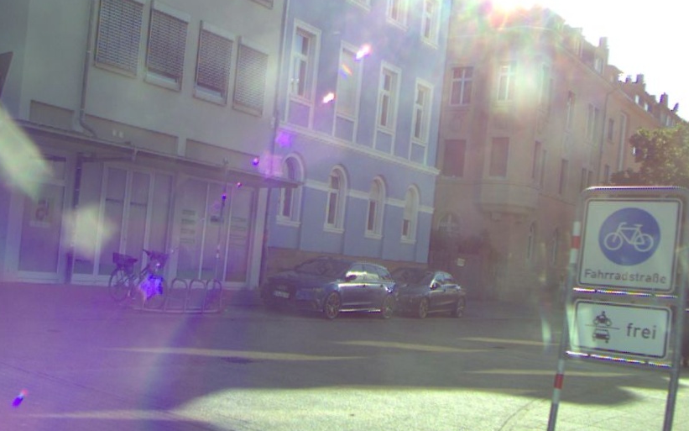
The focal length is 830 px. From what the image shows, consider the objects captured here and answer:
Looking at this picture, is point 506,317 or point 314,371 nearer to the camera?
point 314,371

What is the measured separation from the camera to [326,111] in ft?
90.3

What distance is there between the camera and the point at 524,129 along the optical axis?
41.9 metres

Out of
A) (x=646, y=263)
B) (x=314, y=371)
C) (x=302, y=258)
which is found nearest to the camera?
(x=646, y=263)

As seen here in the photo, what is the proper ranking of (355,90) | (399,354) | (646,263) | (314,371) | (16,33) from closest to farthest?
1. (646,263)
2. (314,371)
3. (399,354)
4. (16,33)
5. (355,90)

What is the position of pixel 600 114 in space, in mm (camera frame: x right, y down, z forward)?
(14744, -5675, 53076)

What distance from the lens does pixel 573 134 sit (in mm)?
48881

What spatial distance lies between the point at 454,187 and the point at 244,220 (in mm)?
21468

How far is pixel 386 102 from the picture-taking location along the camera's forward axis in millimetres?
31721

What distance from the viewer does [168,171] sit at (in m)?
21.1

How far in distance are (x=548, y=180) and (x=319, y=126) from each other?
21949 millimetres

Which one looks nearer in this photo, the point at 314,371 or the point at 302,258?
the point at 314,371

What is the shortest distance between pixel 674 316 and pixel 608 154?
51.6m

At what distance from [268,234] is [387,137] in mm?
7911

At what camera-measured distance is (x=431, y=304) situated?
2553 cm

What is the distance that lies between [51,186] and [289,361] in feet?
27.5

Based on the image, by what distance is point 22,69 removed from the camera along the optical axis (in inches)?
669

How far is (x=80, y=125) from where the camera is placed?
1840cm

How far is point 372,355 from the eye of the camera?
49.1 ft

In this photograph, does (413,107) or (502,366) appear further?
(413,107)

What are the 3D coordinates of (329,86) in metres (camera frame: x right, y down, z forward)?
(-0.55, -4.02, 27.61)

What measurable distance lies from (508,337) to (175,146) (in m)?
10.1

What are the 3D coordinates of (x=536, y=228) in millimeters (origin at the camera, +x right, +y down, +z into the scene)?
(9647, 655, 45510)
